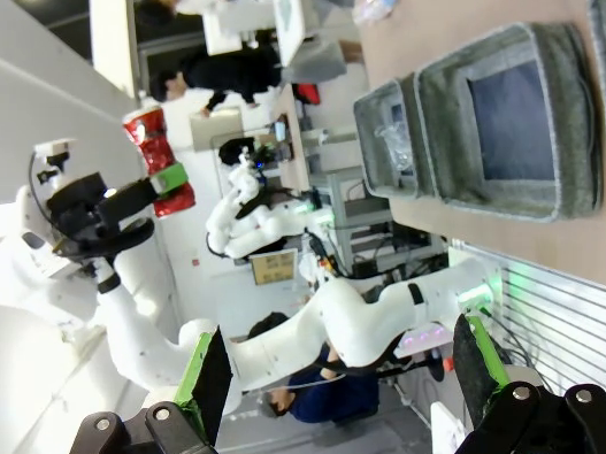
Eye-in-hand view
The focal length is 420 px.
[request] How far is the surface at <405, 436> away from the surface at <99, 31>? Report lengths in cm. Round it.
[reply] My estimate is 621 cm.
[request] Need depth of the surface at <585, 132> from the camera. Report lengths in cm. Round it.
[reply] Somewhere near 36 cm.
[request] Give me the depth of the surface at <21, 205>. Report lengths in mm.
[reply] The depth is 408 mm.
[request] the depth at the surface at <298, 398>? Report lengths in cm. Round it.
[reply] The camera is 285 cm from the surface at <298, 398>.
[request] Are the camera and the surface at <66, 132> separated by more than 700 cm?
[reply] no
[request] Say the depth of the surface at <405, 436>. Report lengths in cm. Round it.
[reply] Roughly 398 cm.
